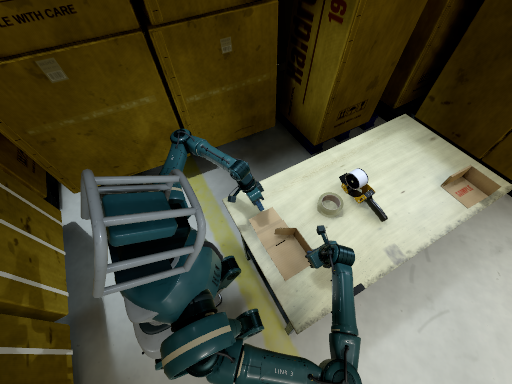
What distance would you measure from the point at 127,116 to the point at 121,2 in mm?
654

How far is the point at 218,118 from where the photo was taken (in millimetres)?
1972

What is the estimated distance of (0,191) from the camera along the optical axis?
1.362 meters

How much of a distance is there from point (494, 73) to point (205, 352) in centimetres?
242.8

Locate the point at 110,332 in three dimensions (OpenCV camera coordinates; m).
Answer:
(-0.920, 0.888, 1.501)

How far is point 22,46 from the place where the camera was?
3.943 feet

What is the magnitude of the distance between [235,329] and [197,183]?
139.0 cm

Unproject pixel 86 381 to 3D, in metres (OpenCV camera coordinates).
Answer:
(-0.974, 1.089, 1.364)

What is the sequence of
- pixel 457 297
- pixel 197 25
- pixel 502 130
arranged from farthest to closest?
1. pixel 502 130
2. pixel 457 297
3. pixel 197 25

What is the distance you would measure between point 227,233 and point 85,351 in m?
1.120

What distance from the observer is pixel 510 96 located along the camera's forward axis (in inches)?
64.67

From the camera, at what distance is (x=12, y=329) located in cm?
106.1

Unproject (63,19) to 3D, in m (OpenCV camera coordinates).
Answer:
(-0.963, -0.863, 1.188)

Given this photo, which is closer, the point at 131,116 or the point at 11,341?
the point at 11,341

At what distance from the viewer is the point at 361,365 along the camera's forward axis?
1348 millimetres

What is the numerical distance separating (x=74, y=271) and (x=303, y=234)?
1743 mm

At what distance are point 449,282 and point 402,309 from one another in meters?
0.394

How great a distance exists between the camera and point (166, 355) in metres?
0.502

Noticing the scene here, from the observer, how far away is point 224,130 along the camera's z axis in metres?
2.093

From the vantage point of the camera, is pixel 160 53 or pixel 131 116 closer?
pixel 160 53

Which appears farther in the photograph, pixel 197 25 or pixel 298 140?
pixel 298 140

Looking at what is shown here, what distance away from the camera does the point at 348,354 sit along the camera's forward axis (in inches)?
21.28

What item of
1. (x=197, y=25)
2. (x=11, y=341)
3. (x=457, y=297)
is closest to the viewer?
(x=11, y=341)
